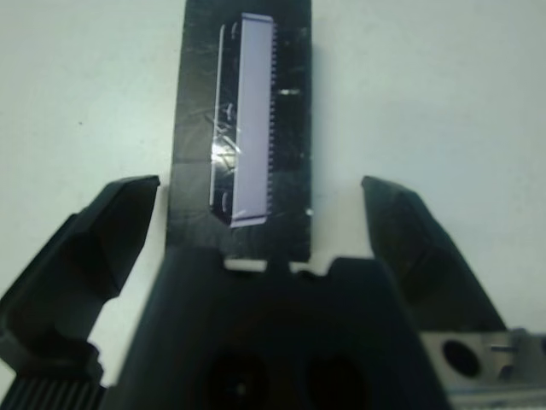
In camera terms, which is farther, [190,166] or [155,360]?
[190,166]

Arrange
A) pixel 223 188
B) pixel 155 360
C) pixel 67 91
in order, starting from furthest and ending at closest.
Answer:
1. pixel 67 91
2. pixel 223 188
3. pixel 155 360

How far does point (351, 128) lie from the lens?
0.13m

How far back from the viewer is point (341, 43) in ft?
0.43

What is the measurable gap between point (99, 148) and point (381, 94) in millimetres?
148

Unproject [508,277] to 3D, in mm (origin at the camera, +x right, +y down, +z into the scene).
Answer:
(115, 33, 114)

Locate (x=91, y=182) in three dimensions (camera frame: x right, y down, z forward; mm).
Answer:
(-86, -12, 128)

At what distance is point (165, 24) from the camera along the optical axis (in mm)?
137

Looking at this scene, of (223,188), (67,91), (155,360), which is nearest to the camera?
(155,360)

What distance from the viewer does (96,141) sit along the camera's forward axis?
131 millimetres

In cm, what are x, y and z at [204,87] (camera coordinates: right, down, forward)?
(-2.4, -5.1, 10.9)

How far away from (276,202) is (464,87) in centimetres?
11.7

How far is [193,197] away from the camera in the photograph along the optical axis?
104mm

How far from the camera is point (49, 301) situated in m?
0.06

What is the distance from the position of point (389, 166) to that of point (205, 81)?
0.311 feet

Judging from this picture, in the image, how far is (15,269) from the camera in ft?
0.41

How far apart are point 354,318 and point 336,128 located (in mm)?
103

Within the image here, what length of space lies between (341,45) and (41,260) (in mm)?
154

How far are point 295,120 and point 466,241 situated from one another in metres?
0.10

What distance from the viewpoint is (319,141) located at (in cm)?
12.6

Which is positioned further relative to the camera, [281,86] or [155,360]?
[281,86]

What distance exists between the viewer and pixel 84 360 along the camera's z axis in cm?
5.7
